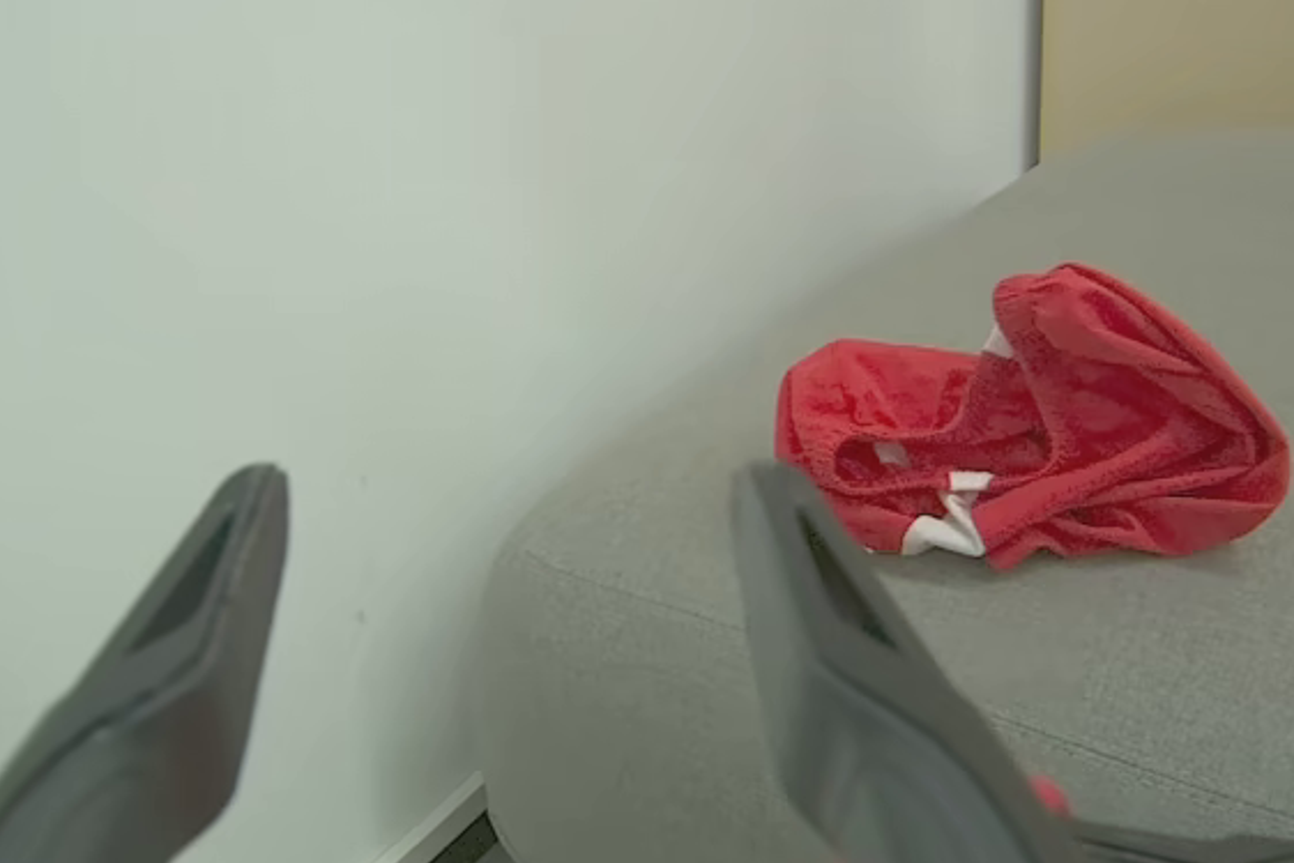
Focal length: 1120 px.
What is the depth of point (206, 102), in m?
0.59
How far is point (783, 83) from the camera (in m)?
1.04
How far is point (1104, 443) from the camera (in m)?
0.50
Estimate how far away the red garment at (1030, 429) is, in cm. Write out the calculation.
Physical size ≈ 12.5 cm
Opposite edges: (1019, 276), (1040, 551)
Apparent size = √((1040 − 1019)² + (551 − 276)²) = 276 px
Distance from the camera = focal length × physical size ÷ apparent size = 1120 × 12.5 ÷ 276 = 50.7 cm
